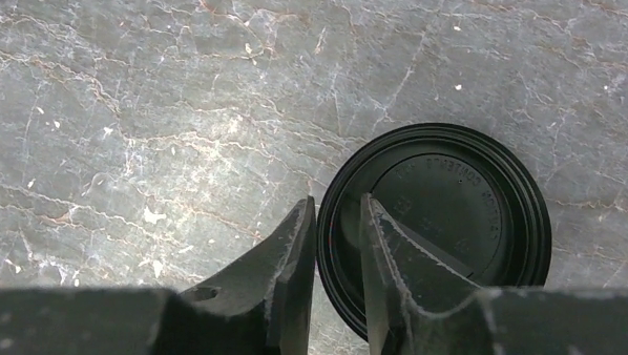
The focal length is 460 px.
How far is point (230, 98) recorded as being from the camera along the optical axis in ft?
0.697

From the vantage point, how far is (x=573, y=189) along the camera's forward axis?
194 mm

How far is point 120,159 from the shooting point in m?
0.223

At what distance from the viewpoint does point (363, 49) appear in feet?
0.662

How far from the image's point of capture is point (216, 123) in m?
0.215

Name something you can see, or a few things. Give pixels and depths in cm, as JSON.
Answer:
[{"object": "lidded cup", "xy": [445, 208], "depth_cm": 18.5}]

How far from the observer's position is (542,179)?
19.6cm

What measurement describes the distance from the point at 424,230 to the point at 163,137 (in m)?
0.128

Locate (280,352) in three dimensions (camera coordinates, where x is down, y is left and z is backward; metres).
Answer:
(0.026, 0.005, -0.068)

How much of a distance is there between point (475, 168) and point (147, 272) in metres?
0.160

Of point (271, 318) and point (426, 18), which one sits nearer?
point (271, 318)

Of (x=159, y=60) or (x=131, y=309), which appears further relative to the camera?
(x=159, y=60)

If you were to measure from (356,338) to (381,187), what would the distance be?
7.6cm

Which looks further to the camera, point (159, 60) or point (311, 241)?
point (159, 60)

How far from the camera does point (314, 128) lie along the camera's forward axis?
0.683 ft

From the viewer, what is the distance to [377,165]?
189 mm

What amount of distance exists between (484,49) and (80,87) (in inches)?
7.49

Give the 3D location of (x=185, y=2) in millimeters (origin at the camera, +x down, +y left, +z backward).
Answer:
(-82, 60, -212)
